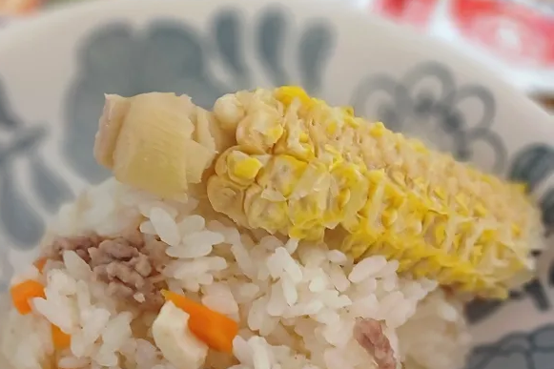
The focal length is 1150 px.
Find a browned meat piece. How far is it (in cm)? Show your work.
Location: (119, 265)
Edges: (57, 238), (163, 298)
Apparent size = √((163 - 57)² + (298 - 238)²) = 122 px
Real size ≈ 3.3 cm
Depth = focal length × real size / apparent size = 1150 × 3.3 / 122 = 31.1 cm
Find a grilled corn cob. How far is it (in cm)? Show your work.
Location: (331, 182)
Edges: (102, 121), (537, 243)
Apparent size = √((537 - 102)² + (243 - 121)²) = 452 px
Real size ≈ 11.8 cm
Depth = focal length × real size / apparent size = 1150 × 11.8 / 452 = 30.0 cm
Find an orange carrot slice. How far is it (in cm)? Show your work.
Location: (206, 322)
Edges: (164, 291), (232, 342)
Apparent size = √((232 - 164)² + (342 - 291)²) = 85 px
Real size ≈ 2.3 cm
Depth = focal length × real size / apparent size = 1150 × 2.3 / 85 = 31.1 cm
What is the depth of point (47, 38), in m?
0.376
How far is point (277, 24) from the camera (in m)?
0.389
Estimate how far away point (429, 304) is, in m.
0.335
